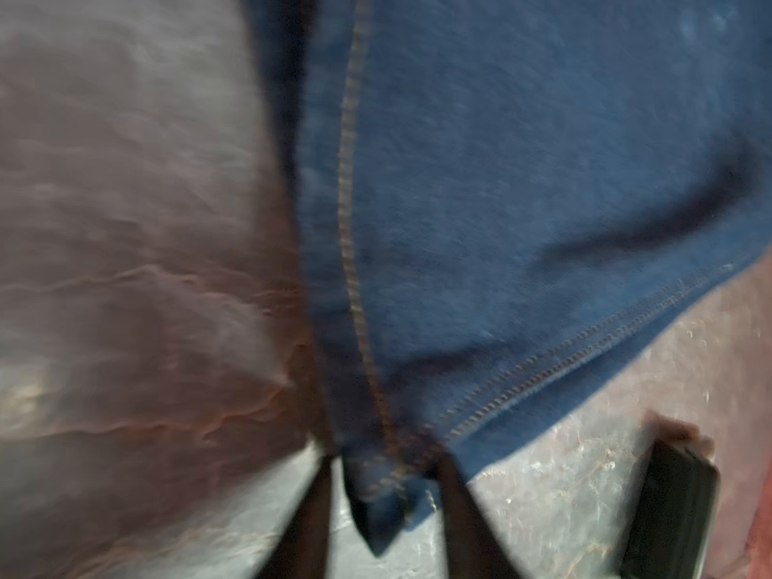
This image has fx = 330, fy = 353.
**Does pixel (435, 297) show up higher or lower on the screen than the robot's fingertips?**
Higher.

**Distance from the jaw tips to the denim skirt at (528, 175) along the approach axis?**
0.046 m.

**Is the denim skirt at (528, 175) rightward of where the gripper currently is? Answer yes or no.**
Yes.

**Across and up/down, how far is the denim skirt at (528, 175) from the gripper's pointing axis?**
Right 0.046 m, then up 0.071 m.

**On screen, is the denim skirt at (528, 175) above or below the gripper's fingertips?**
Above.

